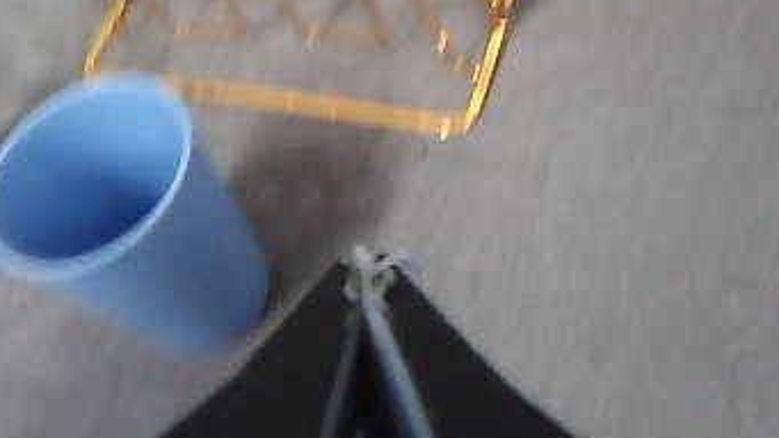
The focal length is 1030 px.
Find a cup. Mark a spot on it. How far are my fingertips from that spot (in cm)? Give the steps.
Where the fingertips would meet: at (373, 284), depth ≈ 13.4 cm
Cup: at (110, 213), depth ≈ 43.0 cm
Ahead = object depth - fingertip depth = 43.0 - 13.4 = 29.6 cm
Right of the fingertips ≈ -11.0 cm
Down from the fingertips ≈ 2.8 cm
Straight-line distance = √(ahead² + right² + down²) = √(29.6² + (-11.0)² + 2.8²) = 31.7 cm
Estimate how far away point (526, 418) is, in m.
0.091
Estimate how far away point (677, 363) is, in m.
0.368
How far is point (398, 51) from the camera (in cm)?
49.4
